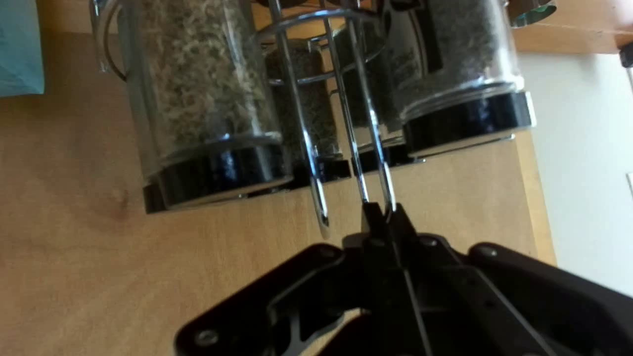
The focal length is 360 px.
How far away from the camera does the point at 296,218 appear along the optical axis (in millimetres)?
402

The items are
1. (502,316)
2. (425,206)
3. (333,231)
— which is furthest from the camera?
(425,206)

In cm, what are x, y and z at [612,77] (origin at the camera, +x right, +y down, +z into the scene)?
(67.8, -23.9, 83.9)

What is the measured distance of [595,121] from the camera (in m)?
0.798

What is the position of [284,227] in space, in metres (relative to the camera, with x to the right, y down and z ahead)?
(-0.038, 0.051, 0.394)

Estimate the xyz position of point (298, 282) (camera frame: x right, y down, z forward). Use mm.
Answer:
(-6, 29, 104)

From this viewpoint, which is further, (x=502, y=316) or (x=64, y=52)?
(x=64, y=52)

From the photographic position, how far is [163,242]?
341 mm

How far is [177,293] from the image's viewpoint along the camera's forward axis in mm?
342

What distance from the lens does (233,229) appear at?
370 millimetres

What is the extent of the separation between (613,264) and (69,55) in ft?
3.353

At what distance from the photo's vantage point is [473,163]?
0.507m

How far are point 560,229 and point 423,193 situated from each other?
440 millimetres

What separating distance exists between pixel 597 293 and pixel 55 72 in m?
0.392

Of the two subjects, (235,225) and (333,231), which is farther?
(333,231)

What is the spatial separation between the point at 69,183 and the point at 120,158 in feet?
0.144

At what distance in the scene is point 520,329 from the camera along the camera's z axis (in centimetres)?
7.8

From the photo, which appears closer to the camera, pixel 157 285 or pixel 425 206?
pixel 157 285

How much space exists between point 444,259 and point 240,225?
0.284 m

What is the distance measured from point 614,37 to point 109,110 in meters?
0.885

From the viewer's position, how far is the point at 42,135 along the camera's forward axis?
307 mm

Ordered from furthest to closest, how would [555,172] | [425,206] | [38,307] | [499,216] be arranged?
[555,172]
[499,216]
[425,206]
[38,307]

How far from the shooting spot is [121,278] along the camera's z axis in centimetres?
32.4
